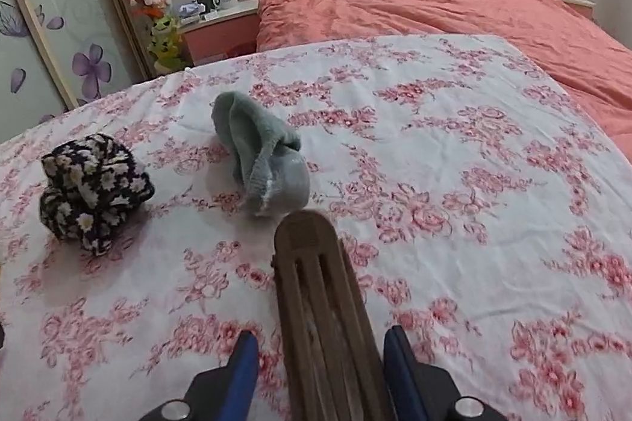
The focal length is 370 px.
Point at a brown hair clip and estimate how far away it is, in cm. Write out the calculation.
Position in the image: (334, 371)
Opposite edges: (285, 366), (376, 348)
Apparent span = √((376 - 285)² + (366 - 348)²) = 93 px
Actual span ≈ 3.1 cm
Distance from the camera = focal length · actual span / apparent span = 370 · 3.1 / 93 = 12.3 cm
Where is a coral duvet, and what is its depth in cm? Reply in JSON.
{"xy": [536, 33], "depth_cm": 98.2}
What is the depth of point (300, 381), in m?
0.113
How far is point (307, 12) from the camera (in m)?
1.208
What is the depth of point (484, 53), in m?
0.280
